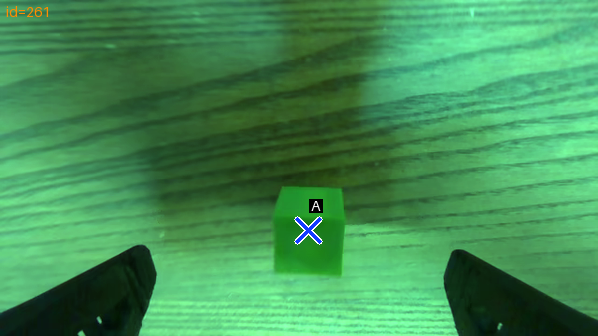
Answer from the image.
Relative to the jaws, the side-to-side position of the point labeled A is 0.3 cm to the right.
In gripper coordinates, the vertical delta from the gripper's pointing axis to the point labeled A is 0.5 cm up.
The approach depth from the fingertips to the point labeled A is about 1.2 cm.
